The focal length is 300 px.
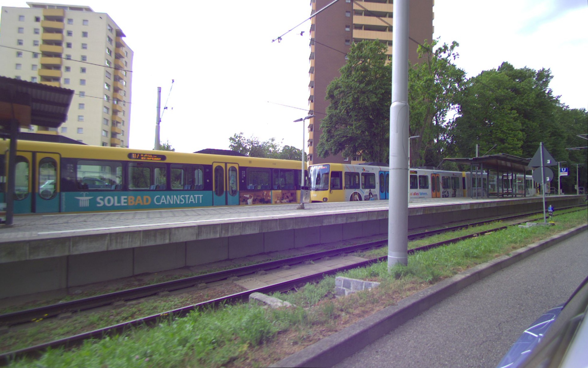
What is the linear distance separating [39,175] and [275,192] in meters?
10.1

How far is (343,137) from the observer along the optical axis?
30649 mm

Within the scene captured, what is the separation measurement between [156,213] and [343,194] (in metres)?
12.7

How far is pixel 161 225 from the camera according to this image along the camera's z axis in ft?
22.2

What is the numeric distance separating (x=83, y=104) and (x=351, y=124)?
6766 cm

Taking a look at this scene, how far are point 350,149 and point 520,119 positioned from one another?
30235 mm

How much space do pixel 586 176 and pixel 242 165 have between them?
75072mm

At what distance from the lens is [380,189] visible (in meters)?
26.4

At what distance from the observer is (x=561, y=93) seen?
52.1 meters

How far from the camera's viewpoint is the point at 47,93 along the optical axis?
6.70 metres

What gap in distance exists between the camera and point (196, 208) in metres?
12.6

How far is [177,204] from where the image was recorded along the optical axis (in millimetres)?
13385

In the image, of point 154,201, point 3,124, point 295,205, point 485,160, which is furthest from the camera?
point 485,160

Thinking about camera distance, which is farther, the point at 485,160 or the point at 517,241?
the point at 485,160

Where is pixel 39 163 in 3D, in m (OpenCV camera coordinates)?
(-9.12, -0.58, 11.08)

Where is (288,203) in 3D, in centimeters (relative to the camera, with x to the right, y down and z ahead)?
(-11, 120, 1677)

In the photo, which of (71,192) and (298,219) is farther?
(71,192)

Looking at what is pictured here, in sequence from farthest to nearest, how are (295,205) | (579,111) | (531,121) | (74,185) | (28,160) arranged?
1. (579,111)
2. (531,121)
3. (295,205)
4. (74,185)
5. (28,160)

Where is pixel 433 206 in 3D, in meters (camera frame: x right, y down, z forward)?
(6.87, 1.21, 14.53)

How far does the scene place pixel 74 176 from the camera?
11.1 metres

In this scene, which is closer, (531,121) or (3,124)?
(3,124)

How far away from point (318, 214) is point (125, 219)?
224 inches

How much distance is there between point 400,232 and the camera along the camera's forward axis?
13060mm
